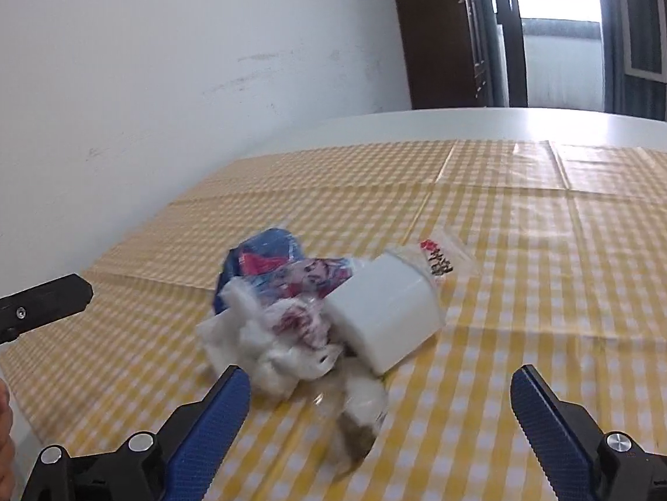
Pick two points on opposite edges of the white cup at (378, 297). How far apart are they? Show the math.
Physical size: about 6.5 cm
Opposite edges: (357, 271), (417, 346)
Apparent size = sqrt((417 - 357)^2 + (346 - 271)^2) = 96 px
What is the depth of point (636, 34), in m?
1.797
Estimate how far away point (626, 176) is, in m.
0.443
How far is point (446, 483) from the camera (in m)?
0.171
